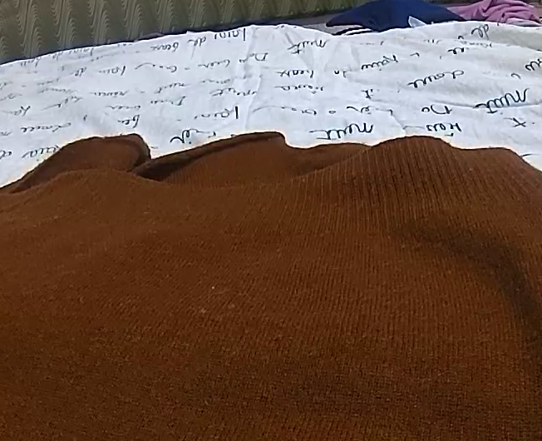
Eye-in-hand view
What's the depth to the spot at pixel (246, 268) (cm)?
The spot at pixel (246, 268) sits about 22 cm away.
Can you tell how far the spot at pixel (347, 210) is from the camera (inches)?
Maybe 10 in.
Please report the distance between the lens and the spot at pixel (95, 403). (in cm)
17 cm.
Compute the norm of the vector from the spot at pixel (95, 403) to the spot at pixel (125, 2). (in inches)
Looks like 51 in.
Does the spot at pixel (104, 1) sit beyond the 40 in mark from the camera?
Yes
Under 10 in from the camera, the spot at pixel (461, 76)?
No
